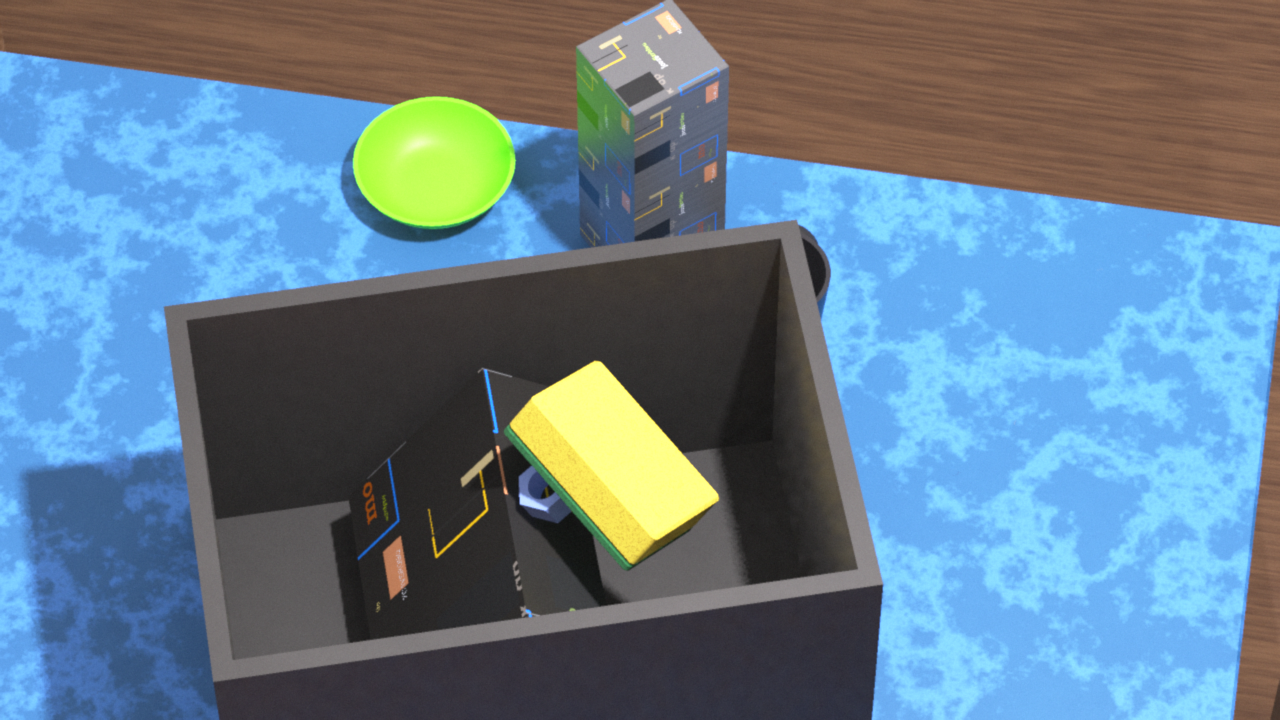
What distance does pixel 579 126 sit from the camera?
279.6 centimetres

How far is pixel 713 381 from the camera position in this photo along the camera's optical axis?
2.732 m

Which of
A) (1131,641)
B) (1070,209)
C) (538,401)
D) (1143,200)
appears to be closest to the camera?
(538,401)

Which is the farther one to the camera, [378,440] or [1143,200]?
[1143,200]

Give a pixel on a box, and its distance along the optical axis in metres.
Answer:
[651, 130], 2.725 metres

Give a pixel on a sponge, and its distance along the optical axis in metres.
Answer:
(611, 465), 2.544 metres

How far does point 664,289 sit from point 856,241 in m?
0.282

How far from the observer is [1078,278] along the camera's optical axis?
9.430 feet

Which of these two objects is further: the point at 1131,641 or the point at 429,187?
the point at 429,187

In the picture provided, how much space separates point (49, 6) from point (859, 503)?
1547 mm

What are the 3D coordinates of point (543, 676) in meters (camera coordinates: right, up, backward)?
(-0.055, -0.180, -2.502)

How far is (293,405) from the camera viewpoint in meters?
2.677

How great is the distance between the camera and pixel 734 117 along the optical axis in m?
3.792

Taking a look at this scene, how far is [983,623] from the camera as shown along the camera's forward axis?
2724 mm

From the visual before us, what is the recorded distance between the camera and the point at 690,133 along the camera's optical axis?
2754 millimetres

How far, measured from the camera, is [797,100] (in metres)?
3.803

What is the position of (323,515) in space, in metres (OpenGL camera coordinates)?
(-0.199, -0.098, -2.766)

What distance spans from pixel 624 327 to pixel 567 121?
113.8 cm

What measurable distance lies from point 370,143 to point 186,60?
95.0cm
